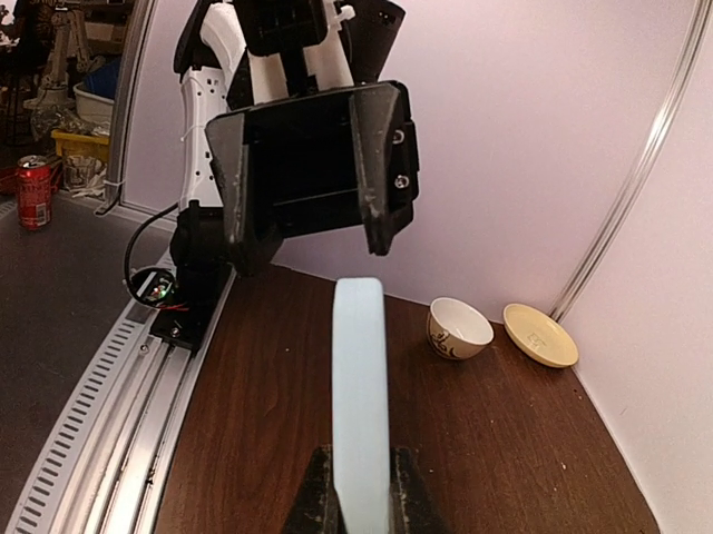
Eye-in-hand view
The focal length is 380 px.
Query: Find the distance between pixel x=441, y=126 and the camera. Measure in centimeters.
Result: 62.3 cm
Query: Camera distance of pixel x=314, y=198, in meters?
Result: 0.179 m
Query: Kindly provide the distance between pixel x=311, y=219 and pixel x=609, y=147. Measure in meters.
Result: 0.756 m
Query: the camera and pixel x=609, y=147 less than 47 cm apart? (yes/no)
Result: No
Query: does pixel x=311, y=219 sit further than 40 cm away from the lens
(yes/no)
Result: No
